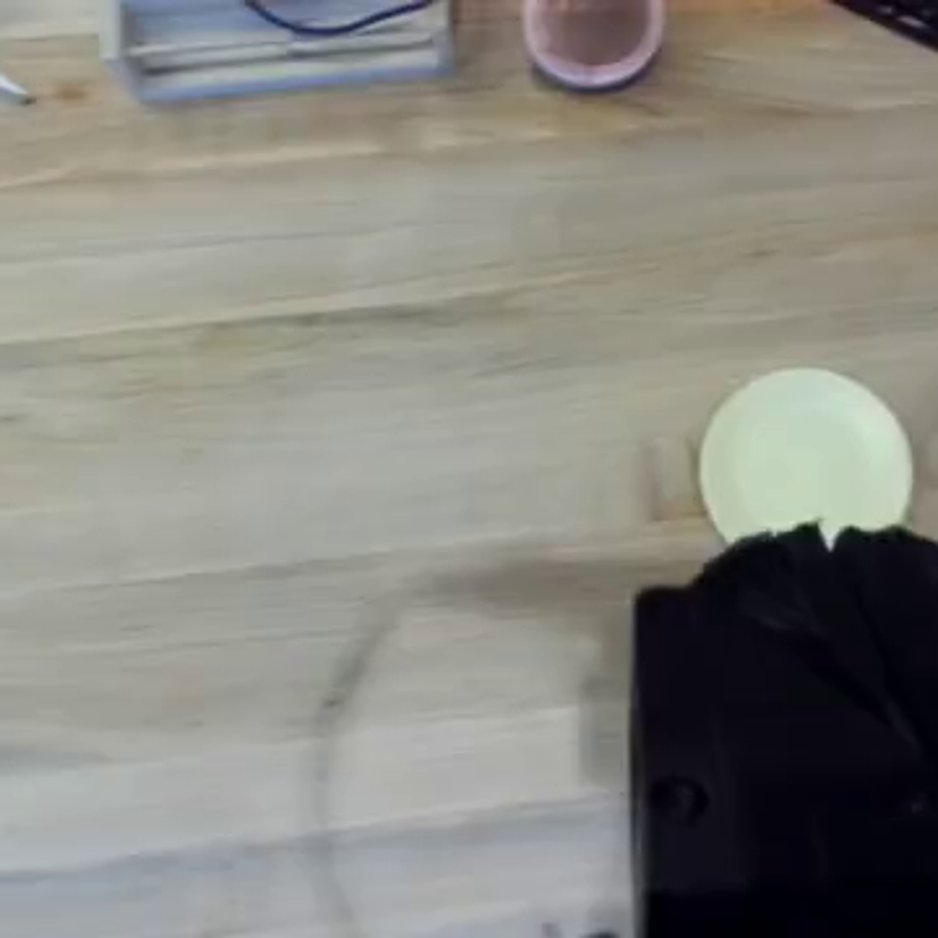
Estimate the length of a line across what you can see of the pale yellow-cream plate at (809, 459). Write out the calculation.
Physical span ≈ 11.4 cm
Opposite edges: (702, 455), (910, 455)
Span in the image = 910 − 702 = 208 px
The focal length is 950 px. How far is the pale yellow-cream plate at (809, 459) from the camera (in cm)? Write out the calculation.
Depth = focal length × physical span / span in the image = 950 × 11.4 / 208 = 52.1 cm
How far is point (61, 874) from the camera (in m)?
0.477
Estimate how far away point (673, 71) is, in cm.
55.9
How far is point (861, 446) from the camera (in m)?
0.523
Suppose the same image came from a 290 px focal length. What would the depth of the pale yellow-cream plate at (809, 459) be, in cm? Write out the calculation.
Depth = focal length × physical span / span in the image = 290 × 11.4 / 208 = 15.9 cm
